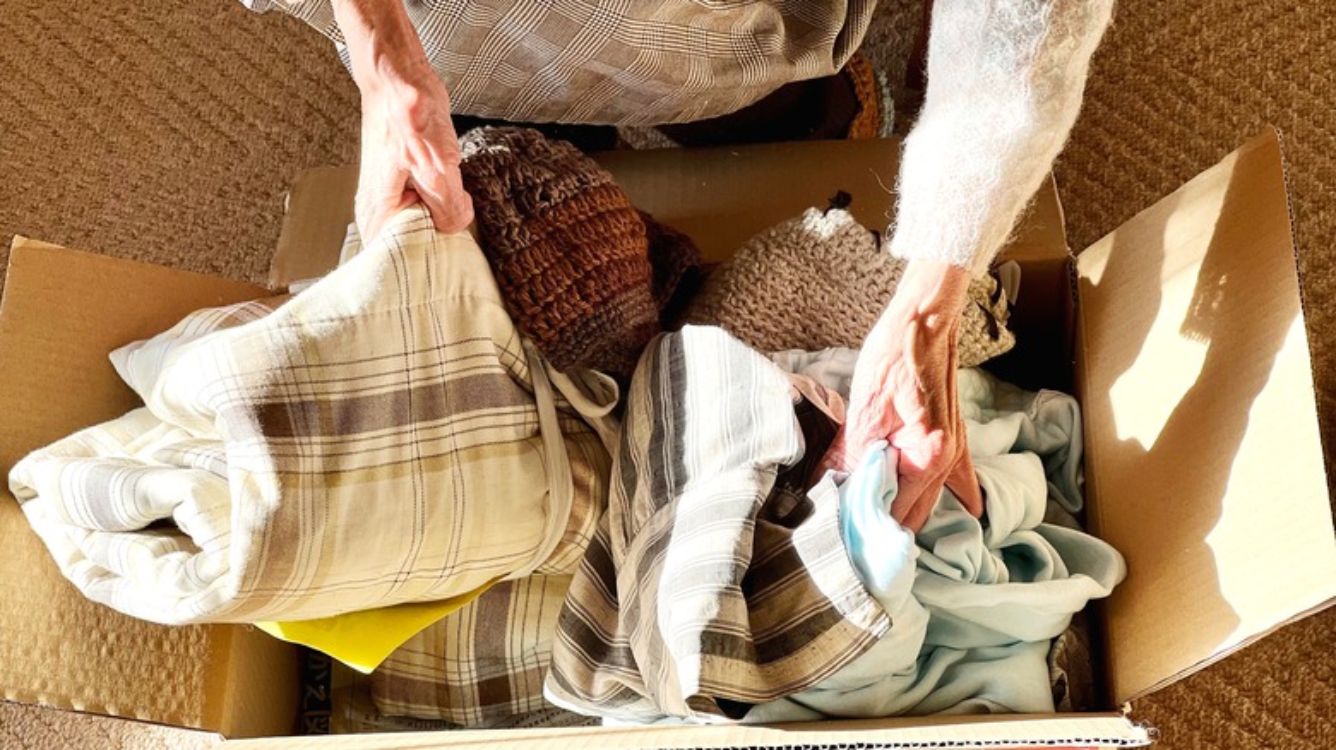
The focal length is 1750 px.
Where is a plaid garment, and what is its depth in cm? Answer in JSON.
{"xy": [708, 550], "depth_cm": 104.5}
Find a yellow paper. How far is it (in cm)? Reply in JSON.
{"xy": [367, 629], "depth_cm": 113.6}
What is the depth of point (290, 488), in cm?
104.2
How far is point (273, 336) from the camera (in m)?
1.04
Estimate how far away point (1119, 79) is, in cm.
153.3
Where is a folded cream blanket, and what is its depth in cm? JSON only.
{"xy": [329, 449], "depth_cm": 105.8}
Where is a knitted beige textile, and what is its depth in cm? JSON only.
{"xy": [828, 291], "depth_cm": 117.1}
